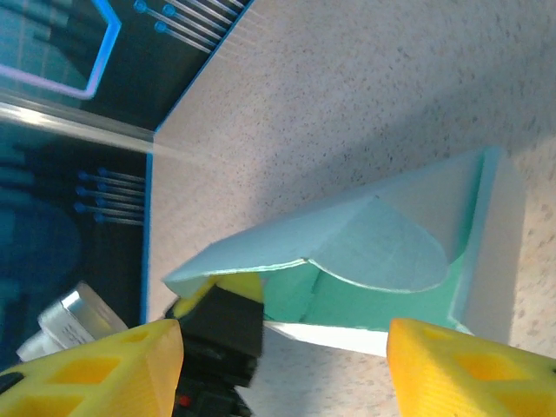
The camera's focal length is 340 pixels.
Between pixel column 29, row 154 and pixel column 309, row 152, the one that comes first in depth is pixel column 309, row 152.
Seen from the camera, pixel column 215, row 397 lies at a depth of one hundred eighty-four millimetres.
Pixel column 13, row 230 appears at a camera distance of six hundred twenty-five millimetres.
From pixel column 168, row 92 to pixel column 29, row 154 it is three hundred five millimetres.
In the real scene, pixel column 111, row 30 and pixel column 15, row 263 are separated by four hundred forty-seven millimetres, point to point.
